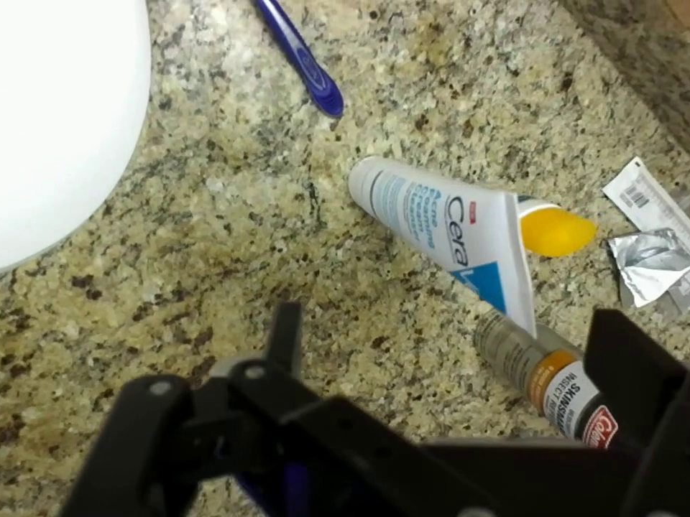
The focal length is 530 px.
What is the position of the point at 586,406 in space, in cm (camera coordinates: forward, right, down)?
(31.2, 14.4, 8.8)

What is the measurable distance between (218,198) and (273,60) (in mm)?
94

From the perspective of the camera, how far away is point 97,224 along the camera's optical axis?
333mm

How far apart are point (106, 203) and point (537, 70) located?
1.004 ft

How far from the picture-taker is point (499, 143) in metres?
0.384

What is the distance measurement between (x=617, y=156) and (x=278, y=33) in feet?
0.920

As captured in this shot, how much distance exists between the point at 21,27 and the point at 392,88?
21.8cm

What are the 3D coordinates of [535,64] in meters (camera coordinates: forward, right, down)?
(0.372, 0.134, -0.138)

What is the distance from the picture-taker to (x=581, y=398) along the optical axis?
1.042 ft

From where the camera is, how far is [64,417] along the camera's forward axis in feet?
1.205

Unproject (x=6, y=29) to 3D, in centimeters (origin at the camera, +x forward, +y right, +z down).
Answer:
(29.4, -18.6, -12.6)

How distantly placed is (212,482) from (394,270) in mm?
218

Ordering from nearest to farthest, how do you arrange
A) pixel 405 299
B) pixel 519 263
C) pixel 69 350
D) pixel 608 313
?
pixel 608 313 → pixel 519 263 → pixel 69 350 → pixel 405 299

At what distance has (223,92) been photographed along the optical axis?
0.327 metres

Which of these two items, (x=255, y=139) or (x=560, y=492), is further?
(x=255, y=139)

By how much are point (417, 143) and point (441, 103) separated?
3.1 cm

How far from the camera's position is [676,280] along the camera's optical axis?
462 mm

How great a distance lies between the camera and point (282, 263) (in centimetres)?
37.2

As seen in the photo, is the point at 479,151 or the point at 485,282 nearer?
the point at 485,282

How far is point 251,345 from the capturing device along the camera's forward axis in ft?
1.265

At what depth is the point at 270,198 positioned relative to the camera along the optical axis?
1.165ft

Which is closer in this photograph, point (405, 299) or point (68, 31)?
point (68, 31)

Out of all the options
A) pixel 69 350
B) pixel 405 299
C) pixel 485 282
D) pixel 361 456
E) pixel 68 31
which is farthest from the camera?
pixel 405 299
